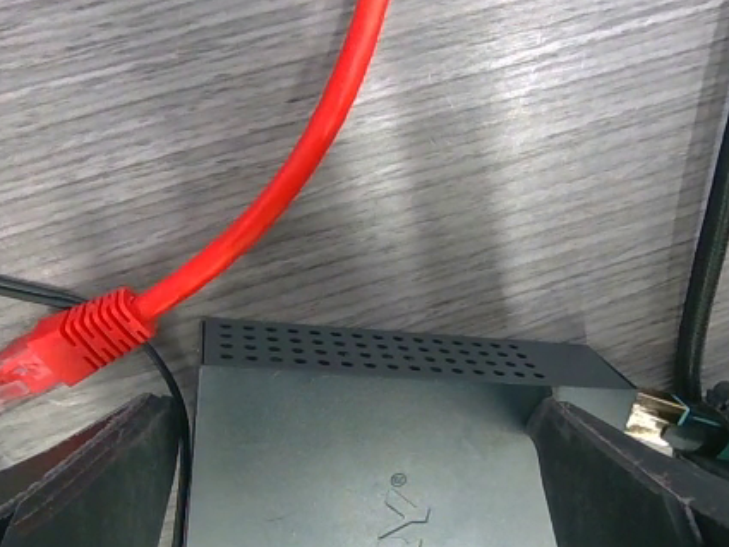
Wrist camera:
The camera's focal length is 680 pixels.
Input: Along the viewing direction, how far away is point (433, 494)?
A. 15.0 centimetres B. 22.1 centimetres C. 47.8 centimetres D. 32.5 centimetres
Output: A
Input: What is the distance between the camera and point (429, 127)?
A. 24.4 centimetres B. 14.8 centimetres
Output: B
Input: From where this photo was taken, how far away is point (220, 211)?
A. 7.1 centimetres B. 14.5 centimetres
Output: B
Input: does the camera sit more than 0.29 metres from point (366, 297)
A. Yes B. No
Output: B
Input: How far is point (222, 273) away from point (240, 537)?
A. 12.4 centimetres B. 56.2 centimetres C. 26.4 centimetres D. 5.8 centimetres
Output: D
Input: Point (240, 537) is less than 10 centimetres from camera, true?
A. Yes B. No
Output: B
